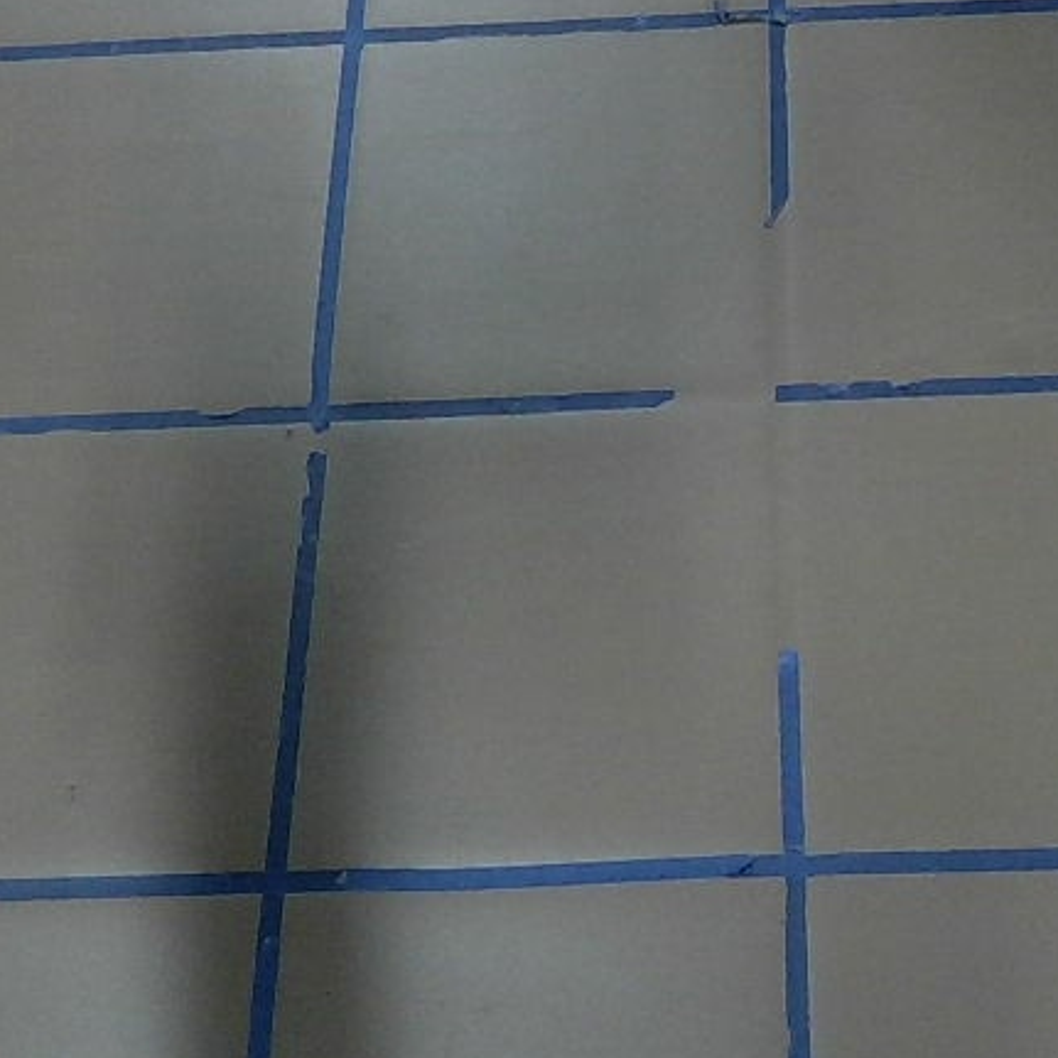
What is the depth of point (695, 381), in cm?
89.2
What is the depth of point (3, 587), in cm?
86.4
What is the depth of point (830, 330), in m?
0.900
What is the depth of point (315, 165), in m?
0.955
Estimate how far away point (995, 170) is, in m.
0.936
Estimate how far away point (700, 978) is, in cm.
76.7
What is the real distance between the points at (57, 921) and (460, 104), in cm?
47.3
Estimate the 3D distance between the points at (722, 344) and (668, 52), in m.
0.191
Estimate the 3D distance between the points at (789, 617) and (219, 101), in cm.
45.2
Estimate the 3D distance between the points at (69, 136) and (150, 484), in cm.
23.1
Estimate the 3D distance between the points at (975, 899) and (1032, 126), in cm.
41.7
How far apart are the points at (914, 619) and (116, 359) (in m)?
0.443
